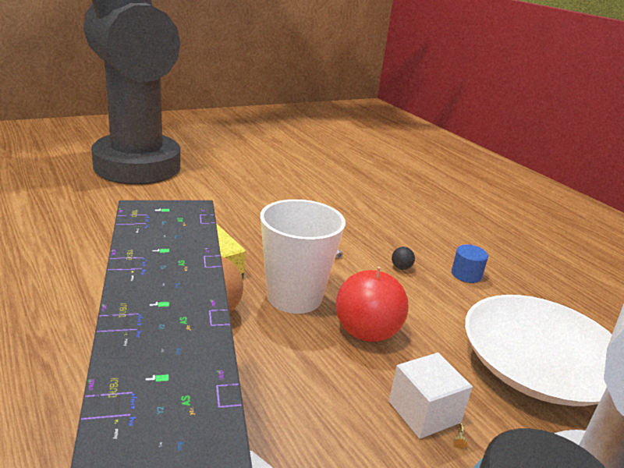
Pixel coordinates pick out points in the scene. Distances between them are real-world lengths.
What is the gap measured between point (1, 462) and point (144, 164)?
1.418 feet

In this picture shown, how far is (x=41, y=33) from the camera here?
0.855 metres

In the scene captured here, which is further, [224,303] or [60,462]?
[60,462]

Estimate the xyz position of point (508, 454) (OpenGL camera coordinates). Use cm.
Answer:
(9.1, -10.1, -25.6)

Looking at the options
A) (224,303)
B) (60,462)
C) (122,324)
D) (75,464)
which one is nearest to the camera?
(75,464)

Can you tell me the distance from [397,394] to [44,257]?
374 millimetres

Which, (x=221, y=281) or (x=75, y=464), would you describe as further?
(x=221, y=281)

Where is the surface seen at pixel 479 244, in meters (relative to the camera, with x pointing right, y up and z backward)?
(0.204, -0.013, -0.679)

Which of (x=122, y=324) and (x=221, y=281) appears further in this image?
(x=221, y=281)

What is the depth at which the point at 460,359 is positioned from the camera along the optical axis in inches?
19.10

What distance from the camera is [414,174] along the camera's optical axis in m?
0.863

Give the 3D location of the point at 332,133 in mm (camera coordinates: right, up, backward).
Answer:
(37, 179, -997)

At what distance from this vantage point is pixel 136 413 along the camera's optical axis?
0.681 feet

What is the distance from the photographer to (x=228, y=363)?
0.776ft

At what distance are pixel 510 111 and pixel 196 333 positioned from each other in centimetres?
84.3

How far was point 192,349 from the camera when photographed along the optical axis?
0.792ft

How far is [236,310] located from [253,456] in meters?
0.173

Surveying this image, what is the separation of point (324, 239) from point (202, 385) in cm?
26.3

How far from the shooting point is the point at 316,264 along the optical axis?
19.22 inches

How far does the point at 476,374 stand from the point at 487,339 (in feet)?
0.140

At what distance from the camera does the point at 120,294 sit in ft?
0.888

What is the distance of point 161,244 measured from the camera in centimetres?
31.5

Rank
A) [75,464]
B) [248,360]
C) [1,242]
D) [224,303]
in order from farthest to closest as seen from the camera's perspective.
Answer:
1. [1,242]
2. [248,360]
3. [224,303]
4. [75,464]
